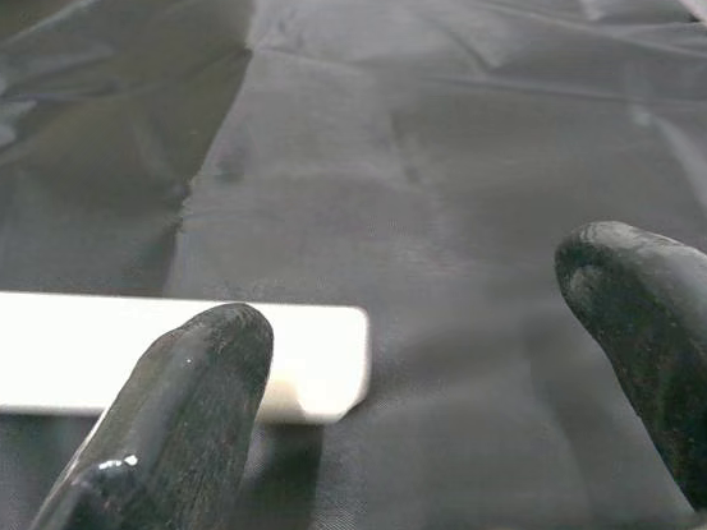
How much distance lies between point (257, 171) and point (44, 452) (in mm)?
137

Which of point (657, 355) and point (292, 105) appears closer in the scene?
point (657, 355)

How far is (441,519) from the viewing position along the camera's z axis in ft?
0.41

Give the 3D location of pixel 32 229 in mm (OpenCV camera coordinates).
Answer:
(-120, -13, 195)

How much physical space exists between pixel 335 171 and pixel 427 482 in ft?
0.47

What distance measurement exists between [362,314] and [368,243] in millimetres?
43

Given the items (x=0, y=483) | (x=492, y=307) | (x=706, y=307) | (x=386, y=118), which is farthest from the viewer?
(x=386, y=118)

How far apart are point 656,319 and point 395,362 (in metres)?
0.09

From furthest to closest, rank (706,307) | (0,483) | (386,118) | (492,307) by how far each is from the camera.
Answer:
(386,118), (492,307), (0,483), (706,307)

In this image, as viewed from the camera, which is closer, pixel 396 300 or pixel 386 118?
pixel 396 300

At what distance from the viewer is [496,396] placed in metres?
0.15

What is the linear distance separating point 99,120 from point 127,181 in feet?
0.20

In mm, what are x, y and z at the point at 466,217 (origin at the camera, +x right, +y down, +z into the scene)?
(46, -19, 210)

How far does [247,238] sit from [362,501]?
4.23 inches

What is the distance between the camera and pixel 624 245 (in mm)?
80

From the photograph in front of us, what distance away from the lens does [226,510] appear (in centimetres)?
7.8

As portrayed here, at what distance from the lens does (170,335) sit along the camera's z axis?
81 mm

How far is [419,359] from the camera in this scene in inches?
6.10

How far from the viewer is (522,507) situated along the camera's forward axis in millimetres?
126

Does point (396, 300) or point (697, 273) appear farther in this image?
point (396, 300)

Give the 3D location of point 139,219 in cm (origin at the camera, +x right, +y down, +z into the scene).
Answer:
(-8.4, -1.8, 20.5)

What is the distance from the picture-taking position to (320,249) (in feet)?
0.64

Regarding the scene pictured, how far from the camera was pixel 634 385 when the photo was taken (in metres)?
0.08
